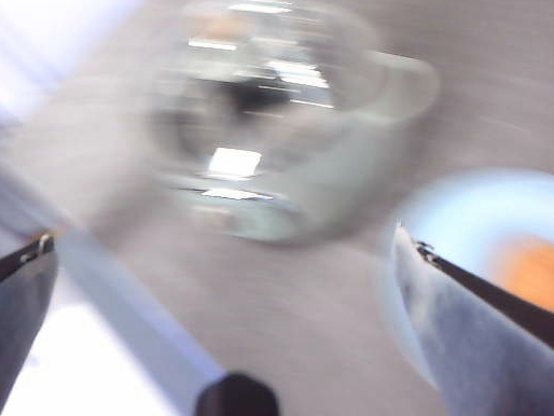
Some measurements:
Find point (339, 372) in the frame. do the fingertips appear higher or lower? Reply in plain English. The fingertips are higher in the frame.
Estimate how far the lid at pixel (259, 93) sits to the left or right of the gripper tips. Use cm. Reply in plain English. 3.6 cm to the right to line up with the lid at pixel (259, 93).
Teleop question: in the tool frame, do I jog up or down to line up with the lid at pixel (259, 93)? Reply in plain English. For pointing at the lid at pixel (259, 93), the required vertical shift in the tool frame is down.
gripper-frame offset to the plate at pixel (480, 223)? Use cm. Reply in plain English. Measured from the fingertips in the gripper frame, the plate at pixel (480, 223) lies 21.6 cm to the right, 13.4 cm down and 25.5 cm forward.
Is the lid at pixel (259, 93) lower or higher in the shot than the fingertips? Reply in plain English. The lid at pixel (259, 93) is higher in the shot.
